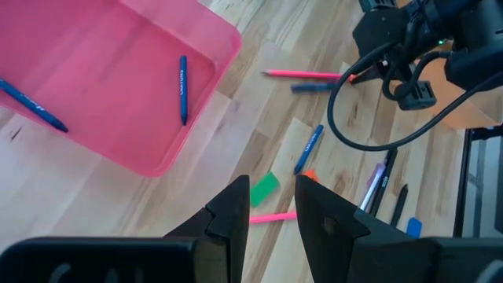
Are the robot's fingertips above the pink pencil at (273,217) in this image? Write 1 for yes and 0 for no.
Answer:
1.
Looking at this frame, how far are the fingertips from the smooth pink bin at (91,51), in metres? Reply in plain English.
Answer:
The separation between the fingertips and the smooth pink bin measures 0.284 meters.
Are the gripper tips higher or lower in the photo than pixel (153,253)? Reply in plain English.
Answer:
In the photo, the gripper tips appear higher than pixel (153,253).
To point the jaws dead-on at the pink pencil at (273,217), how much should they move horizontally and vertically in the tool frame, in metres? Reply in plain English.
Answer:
To center the pink pencil at (273,217) on the tool axis, the gripper moves 0.014 meters to the right and 0.139 meters down.
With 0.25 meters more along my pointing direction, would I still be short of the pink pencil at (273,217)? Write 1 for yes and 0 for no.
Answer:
0
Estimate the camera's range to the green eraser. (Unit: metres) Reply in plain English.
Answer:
The distance from the camera to the green eraser is 0.327 meters.
